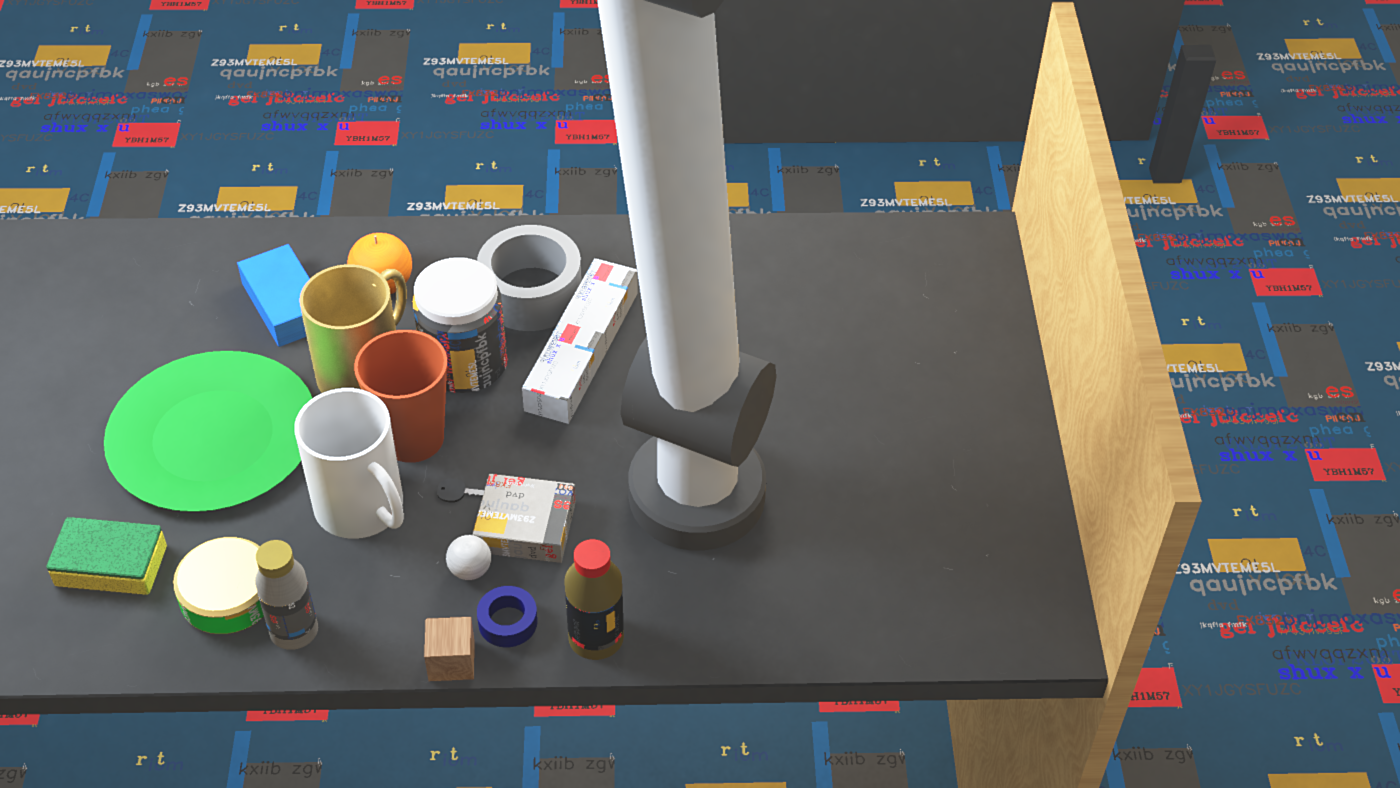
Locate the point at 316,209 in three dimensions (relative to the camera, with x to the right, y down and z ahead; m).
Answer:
(-0.639, -0.307, 3.085)

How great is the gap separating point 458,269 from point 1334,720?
1.40 m

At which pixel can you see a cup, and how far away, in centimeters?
(407, 374), 174.7 centimeters

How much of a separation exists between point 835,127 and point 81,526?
71.26 inches

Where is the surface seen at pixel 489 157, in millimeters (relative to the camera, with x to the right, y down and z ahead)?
(-361, -406, 3175)

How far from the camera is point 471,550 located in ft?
5.36

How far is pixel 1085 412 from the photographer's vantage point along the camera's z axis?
1.68 metres

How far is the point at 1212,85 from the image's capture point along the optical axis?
3.33 m

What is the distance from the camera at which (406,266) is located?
1.86 m

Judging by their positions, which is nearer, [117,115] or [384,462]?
[384,462]

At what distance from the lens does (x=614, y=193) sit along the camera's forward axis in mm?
3121

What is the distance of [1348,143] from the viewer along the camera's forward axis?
3.23 m

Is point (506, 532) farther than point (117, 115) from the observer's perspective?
No

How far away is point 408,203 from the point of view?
3098 mm

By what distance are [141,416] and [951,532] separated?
2.542ft

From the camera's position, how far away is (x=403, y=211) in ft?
10.12

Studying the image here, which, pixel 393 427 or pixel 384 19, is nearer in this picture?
pixel 393 427

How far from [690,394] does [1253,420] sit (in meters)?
1.53
